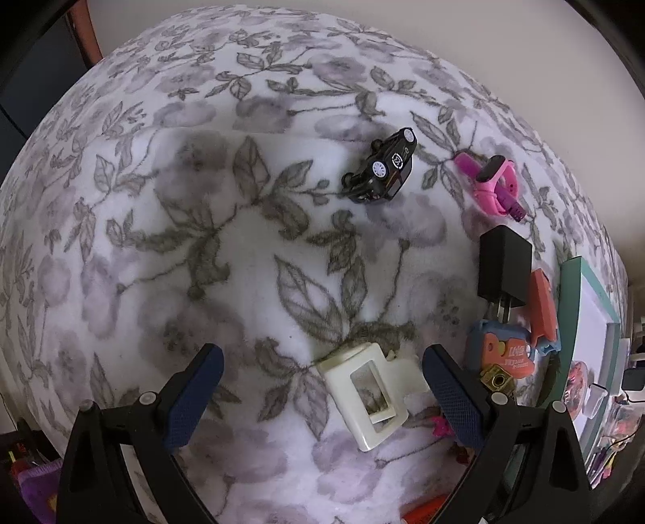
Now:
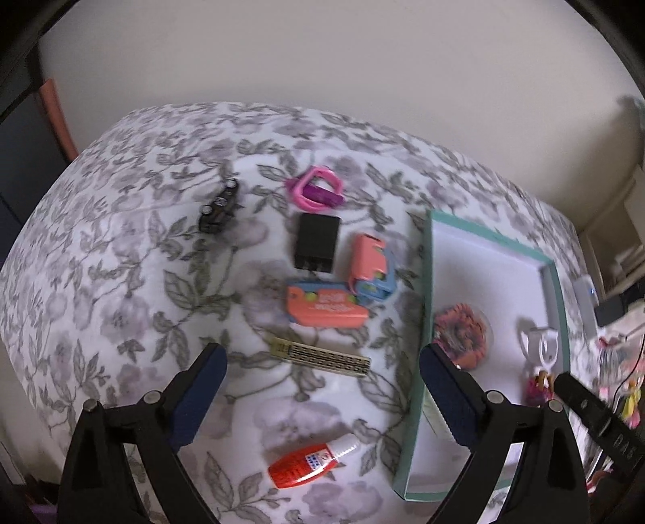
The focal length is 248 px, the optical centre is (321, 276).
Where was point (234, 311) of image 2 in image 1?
[406, 353]
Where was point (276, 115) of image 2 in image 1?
[409, 52]
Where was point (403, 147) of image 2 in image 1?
[541, 153]
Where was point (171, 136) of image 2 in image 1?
[256, 35]
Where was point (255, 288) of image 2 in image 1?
[433, 318]
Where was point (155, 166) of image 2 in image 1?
[234, 67]
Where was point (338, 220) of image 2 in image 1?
[529, 246]
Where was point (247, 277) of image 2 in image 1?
[425, 299]
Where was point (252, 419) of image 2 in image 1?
[400, 480]
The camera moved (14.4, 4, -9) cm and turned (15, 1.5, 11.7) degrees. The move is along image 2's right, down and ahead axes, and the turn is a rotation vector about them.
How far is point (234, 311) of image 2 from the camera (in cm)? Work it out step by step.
Same point in image 1: (406, 353)
Lens distortion: small
Without the rotation = (406, 353) rotated by (-15, -1.5, -11.7) degrees = (431, 409)
Shift in x = 431 - 234 = 197 px
Pixels from centre = 431 - 321 = 110 px
Depth = (focal length × move right - pixels from centre × move ahead) / shift = (248 × 14.4 - 110 × (-9)) / 197 = (3571.2 - (-990)) / 197 = 4561.2 / 197 = 23.2 cm
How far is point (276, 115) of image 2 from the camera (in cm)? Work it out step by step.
Same point in image 1: (409, 52)
Lens distortion: too large to triangulate
Depth by eye ≈ 39.5 cm
